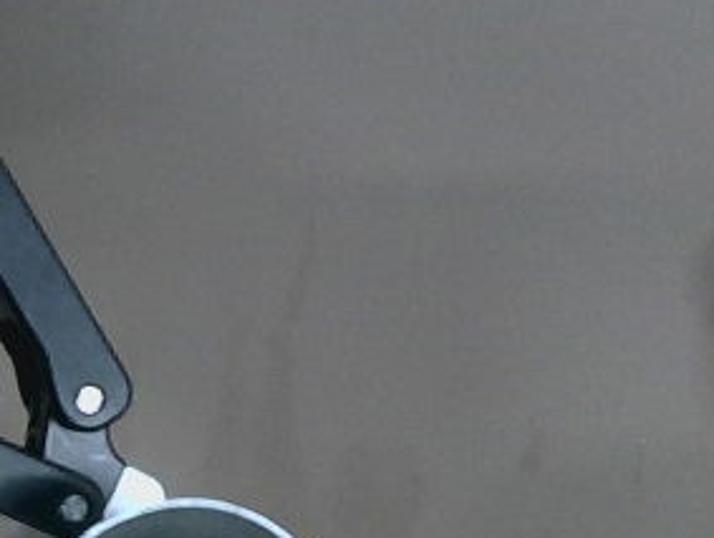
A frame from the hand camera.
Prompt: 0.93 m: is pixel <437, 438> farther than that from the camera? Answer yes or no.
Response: no

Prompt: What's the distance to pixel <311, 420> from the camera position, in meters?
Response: around 0.402 m

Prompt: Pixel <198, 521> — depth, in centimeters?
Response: around 16.0 cm

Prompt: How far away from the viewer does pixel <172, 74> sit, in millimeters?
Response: around 469 mm

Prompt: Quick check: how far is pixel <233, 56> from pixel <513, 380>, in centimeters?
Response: around 17.4 cm

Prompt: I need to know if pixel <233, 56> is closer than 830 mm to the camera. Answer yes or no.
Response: yes

